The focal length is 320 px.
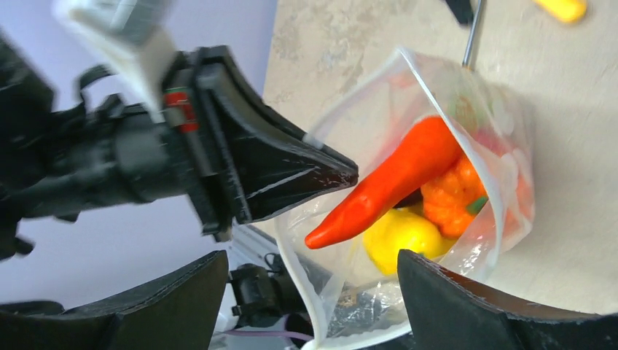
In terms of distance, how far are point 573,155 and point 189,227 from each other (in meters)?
0.687

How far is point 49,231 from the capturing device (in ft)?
1.826

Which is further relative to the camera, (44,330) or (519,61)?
(519,61)

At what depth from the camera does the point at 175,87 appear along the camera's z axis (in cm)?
14.3

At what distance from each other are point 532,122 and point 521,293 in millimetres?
172

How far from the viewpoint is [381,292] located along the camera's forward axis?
255 millimetres

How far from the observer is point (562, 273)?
0.946 feet

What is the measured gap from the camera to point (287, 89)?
2.169 ft

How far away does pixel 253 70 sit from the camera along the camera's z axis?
2.415ft

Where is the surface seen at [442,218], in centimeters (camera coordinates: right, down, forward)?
(10.2, 3.2, 25.3)

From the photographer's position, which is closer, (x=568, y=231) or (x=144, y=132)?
(x=144, y=132)

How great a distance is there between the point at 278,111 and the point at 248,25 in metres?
0.216

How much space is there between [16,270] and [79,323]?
2.259 ft

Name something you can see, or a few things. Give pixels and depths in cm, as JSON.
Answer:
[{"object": "carrot", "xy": [393, 182], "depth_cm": 22.2}]

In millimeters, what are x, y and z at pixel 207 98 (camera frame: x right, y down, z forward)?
(-52, -39, 152)

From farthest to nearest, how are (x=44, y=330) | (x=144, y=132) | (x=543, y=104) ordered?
1. (x=543, y=104)
2. (x=144, y=132)
3. (x=44, y=330)

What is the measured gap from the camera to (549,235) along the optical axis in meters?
0.298

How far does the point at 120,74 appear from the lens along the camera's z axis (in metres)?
0.133
